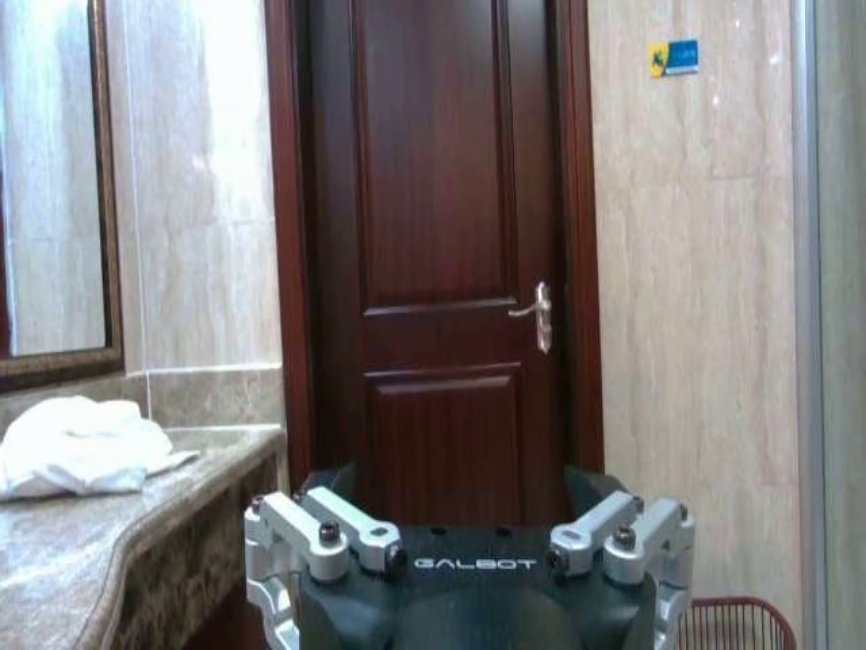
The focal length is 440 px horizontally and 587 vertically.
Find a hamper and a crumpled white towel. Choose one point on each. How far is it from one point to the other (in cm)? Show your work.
Hamper: pixel (736, 624), depth ≈ 106.4 cm
Crumpled white towel: pixel (76, 448), depth ≈ 70.6 cm
Difference across the image ≈ 136.9 cm
Depth difference = 106.4 − 70.6 = 35.8 cm
Straight-line distance = √(difference across the image² + depth difference²) = √(136.9² + 35.8²) = 141.5 cm
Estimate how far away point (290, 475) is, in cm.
110.9
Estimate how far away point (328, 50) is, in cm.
121.7
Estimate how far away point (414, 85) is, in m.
1.22
